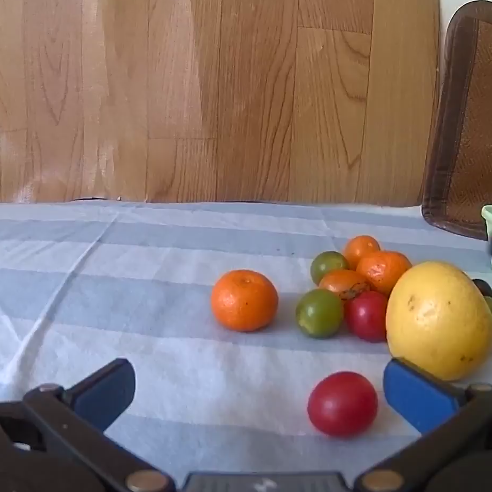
Which direction would be a mistaken instruction for sliding from the orange near <244, 299> over to the red tomato near <344, 402> in this image, right or left? Format: JSON
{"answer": "left"}
With y measured upward from the image's bottom edge, which of the orange near <244, 299> or the red tomato near <344, 402> comes first when sorting by y ascending? Format: JSON
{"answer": "the red tomato"}
Seen from behind a backlit sign showing this photo, does the red tomato near <344, 402> appear to the left or right of the orange near <244, 299>? Format: JSON
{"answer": "left"}
